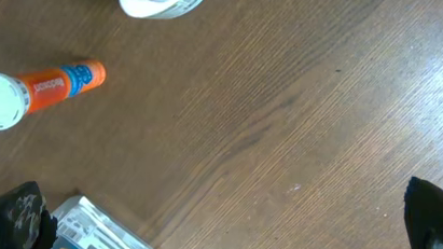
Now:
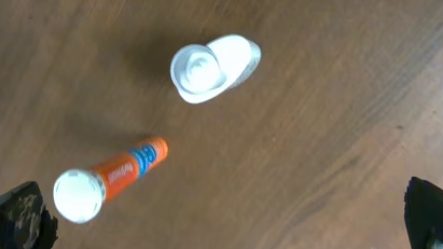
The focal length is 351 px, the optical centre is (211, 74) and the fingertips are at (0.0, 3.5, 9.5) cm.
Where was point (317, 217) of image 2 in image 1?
[250, 151]
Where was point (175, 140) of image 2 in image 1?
[114, 66]
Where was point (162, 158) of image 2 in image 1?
[98, 83]
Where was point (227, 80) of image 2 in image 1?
out of view
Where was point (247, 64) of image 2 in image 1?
out of view
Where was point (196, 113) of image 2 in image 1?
[139, 39]
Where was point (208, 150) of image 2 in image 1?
[148, 78]
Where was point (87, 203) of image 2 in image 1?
[7, 109]
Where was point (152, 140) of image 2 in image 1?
[89, 62]
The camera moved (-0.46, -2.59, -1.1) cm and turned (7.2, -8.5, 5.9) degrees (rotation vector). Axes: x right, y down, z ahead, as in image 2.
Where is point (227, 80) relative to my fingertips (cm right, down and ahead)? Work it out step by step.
Same point in image 1: out of view, so can't triangulate
Estimated depth ≈ 24.4 cm
Right of the camera = (x − centre x) × depth ÷ focal length = (227 − 211) × 24.4 ÷ 351 = 1.1 cm
Down from the camera = (y − centre y) × depth ÷ focal length = (80 − 74) × 24.4 ÷ 351 = 0.4 cm
Offset = (right, down, depth) − fingertips = (1.1, 0.4, 24.4) − (0.0, 3.5, 9.5) = (1.1, -3.1, 14.9) cm
Is that point where the fingertips would close? no
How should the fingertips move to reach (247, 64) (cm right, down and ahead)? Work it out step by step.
Same point in image 1: out of view, so can't triangulate
Estimated depth ≈ 25.4 cm
Right of the camera = (x − centre x) × depth ÷ focal length = (247 − 211) × 25.4 ÷ 351 = 2.6 cm
Down from the camera = (y − centre y) × depth ÷ focal length = (64 − 74) × 25.4 ÷ 351 = -0.7 cm
Offset = (right, down, depth) − fingertips = (2.6, -0.7, 25.4) − (0.0, 3.5, 9.5) = (2.6, -4.2, 15.9) cm
Is that point where the fingertips would close? no
